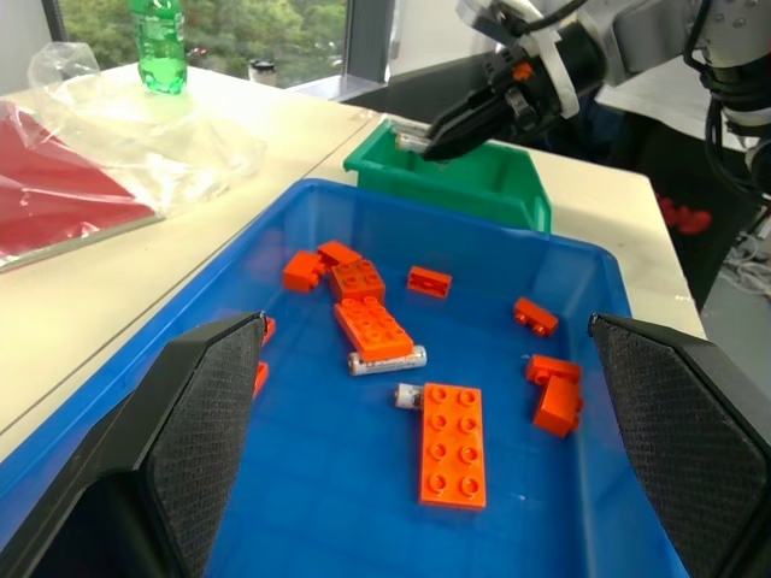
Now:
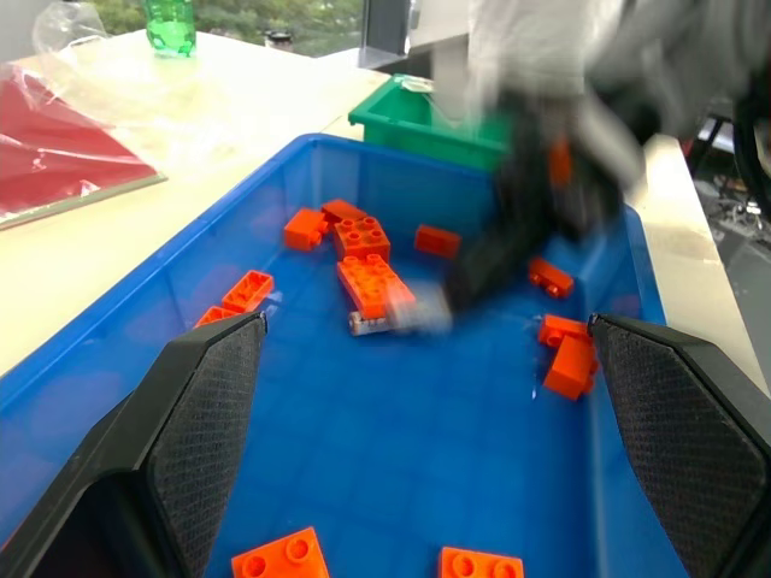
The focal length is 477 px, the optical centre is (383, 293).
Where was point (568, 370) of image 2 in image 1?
[555, 408]
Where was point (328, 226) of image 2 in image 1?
[324, 268]
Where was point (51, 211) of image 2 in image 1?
[52, 252]
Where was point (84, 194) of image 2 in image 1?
[85, 235]
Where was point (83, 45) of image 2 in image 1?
[77, 82]
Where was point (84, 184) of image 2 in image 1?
[85, 226]
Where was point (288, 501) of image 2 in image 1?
[298, 544]
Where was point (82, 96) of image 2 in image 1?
[78, 135]
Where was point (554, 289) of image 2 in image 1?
[540, 328]
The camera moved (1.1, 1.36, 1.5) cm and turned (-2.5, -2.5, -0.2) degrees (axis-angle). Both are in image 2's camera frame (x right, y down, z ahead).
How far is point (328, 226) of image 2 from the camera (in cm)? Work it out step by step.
Match in image 1: (324, 268)
Lens distortion: small
With the camera's turn undone = (324, 268) rotated by (2.5, 2.5, 0.2) degrees = (345, 247)
Shift in y = 247 - 226 = 21 px
Pixels from centre = 247 - 293 = -46 px
Depth = (focal length * move down - pixels from centre * move ahead) / shift = (477 * 1.36 - (-46) * 1.5) / 21 = (648.72 - (-69)) / 21 = 717.72 / 21 = 34.2 cm
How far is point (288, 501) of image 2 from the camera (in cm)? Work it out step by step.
Match in image 1: (298, 544)
Lens distortion: small
With the camera's turn undone = (298, 544) rotated by (2.5, 2.5, 0.2) degrees = (320, 516)
Shift in x = 320 - 288 = 32 px
Pixels from centre = 320 - 383 = -63 px
Depth = (focal length * move right - pixels from centre * move ahead) / shift = (477 * 1.1 - (-63) * 1.5) / 32 = (524.7 - (-94.5)) / 32 = 619.2 / 32 = 19.4 cm
